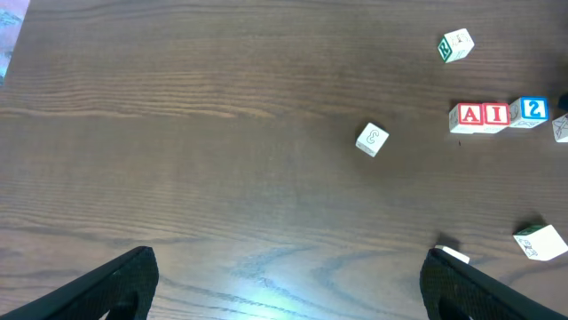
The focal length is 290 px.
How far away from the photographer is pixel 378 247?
1.207ft

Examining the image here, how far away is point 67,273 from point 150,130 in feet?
0.787

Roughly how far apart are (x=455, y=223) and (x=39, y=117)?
26.39 inches

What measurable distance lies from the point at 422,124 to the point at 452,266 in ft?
1.176

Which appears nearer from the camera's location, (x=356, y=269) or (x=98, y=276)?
(x=98, y=276)

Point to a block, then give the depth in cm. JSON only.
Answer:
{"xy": [469, 116], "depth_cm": 36.2}

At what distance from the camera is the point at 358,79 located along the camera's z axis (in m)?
0.428

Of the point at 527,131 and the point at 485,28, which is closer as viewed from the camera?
the point at 527,131

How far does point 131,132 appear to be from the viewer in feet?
1.505

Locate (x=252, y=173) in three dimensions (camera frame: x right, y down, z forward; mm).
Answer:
(-48, 19, 415)

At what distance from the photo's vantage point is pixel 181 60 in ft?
1.573

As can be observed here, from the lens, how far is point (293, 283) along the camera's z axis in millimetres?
371

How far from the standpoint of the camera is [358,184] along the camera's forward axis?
391 millimetres

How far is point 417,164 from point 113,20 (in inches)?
22.61

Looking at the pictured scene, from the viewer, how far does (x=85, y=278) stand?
69 mm

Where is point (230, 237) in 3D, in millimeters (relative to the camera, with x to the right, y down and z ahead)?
(-76, 106, 397)

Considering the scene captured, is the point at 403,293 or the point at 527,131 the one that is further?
the point at 527,131

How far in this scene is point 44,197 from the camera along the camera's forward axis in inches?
17.80
